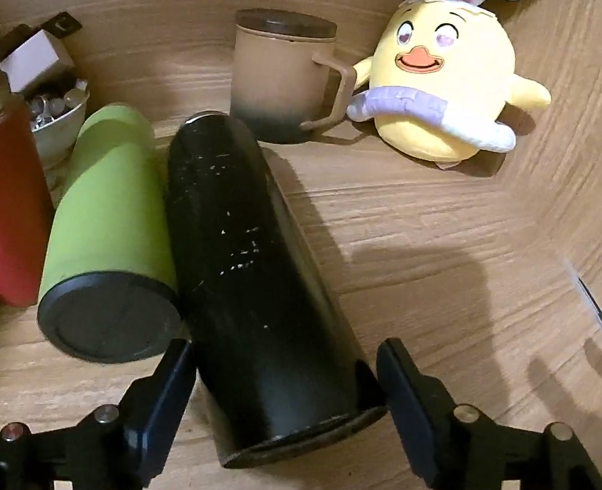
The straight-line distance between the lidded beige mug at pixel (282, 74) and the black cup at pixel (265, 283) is 8.3 in.
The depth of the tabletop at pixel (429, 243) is 9.9 in.
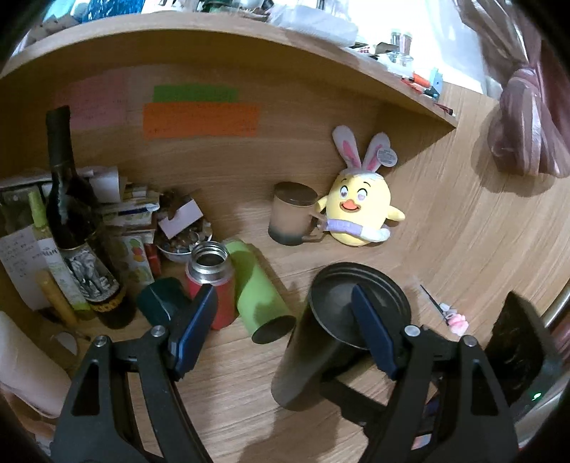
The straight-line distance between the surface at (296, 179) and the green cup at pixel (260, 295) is 11.8 in.
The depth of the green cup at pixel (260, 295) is 11.0 in.
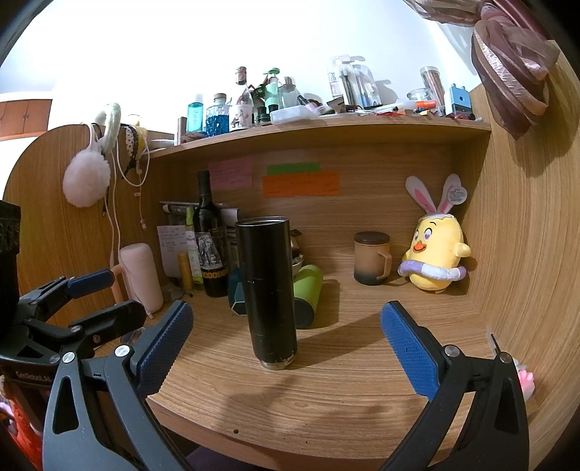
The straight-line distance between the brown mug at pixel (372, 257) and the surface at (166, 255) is 21.0 in.
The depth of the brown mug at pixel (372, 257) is 19.3 in.
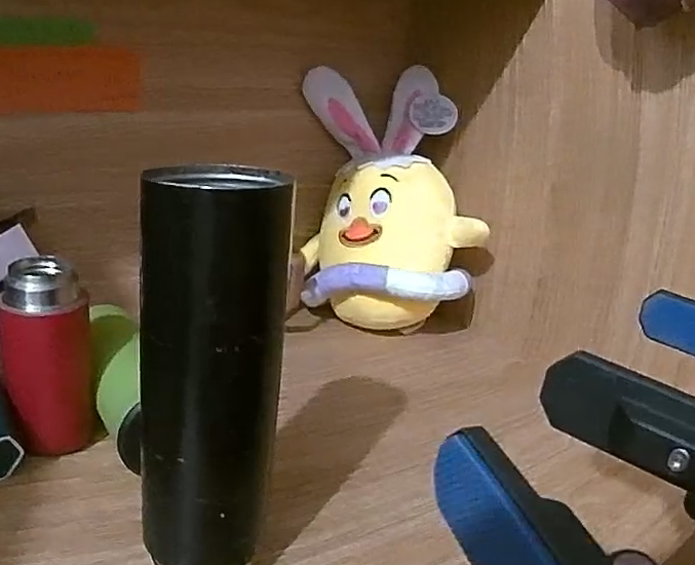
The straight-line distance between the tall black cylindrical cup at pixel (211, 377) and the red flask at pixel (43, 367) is 6.7 in.
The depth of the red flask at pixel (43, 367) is 13.9 in.
